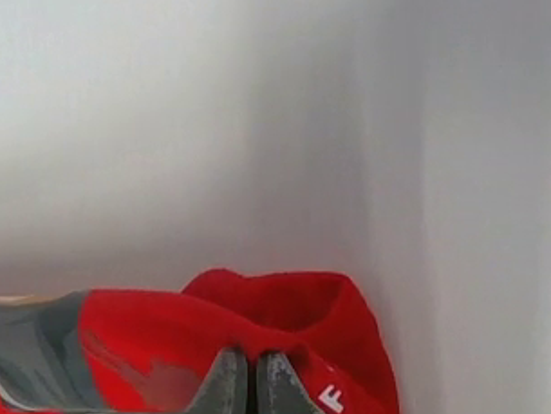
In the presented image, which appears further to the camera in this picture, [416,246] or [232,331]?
[416,246]

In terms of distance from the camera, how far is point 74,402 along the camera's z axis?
7.67 inches

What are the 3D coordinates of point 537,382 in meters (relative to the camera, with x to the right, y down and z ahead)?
(0.068, 0.045, 0.181)

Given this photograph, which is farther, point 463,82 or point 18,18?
point 18,18

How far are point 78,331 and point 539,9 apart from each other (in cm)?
14.6

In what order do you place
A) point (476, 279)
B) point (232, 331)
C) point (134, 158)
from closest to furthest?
point (232, 331) < point (476, 279) < point (134, 158)

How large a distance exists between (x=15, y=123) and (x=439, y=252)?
0.169 m

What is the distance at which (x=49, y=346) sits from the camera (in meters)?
0.197

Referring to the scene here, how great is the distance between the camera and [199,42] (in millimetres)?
230

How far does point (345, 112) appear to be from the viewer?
0.677 feet

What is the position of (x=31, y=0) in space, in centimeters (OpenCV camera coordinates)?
(-9.1, -7.6, 26.7)

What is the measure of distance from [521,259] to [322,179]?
0.198 ft

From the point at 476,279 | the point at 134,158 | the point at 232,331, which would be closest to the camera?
the point at 232,331

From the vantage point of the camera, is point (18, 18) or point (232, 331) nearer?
point (232, 331)

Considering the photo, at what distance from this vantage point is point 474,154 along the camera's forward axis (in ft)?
0.621

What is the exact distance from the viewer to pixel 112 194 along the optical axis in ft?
0.811

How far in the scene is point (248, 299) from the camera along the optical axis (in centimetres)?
19.1

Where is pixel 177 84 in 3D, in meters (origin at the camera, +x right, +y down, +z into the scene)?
(-0.032, -0.040, 0.234)

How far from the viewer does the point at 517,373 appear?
0.600ft

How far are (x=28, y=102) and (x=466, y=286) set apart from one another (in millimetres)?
175

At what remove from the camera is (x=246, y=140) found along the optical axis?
0.222 metres
